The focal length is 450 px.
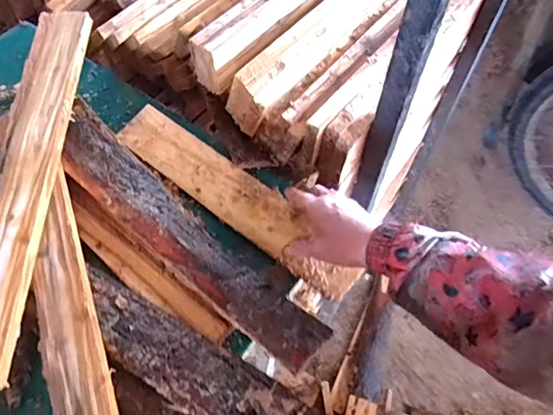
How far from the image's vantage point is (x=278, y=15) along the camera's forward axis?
65.7 centimetres

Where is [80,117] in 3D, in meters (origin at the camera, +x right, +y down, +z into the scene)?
(-0.283, -0.129, 0.629)

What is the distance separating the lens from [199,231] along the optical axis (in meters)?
0.54

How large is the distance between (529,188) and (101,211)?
162.2 cm

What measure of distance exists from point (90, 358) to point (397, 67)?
1.436 feet

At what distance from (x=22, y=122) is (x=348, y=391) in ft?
3.61

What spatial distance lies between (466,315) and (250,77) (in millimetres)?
370

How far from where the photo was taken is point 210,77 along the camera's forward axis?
62.9cm

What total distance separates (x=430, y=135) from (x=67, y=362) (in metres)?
0.96

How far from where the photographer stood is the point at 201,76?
2.138ft

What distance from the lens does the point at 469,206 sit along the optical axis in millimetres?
1693

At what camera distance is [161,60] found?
2.511 ft

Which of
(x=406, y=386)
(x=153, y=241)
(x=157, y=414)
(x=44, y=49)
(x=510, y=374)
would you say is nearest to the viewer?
(x=510, y=374)

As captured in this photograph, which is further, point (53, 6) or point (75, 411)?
point (53, 6)

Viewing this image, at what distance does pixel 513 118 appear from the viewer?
162.3 centimetres

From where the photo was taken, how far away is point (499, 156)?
1834mm

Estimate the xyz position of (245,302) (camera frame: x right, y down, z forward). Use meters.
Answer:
(-0.035, 0.103, 0.489)

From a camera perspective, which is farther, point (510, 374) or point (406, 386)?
point (406, 386)

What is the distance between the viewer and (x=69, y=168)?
57.9 centimetres

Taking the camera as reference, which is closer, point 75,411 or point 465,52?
point 75,411

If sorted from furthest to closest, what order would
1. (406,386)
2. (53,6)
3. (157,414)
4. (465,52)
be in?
(406,386) → (465,52) → (53,6) → (157,414)

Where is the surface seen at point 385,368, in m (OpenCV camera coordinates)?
(0.322, 0.478, 1.361)

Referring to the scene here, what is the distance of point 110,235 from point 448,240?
0.39 metres
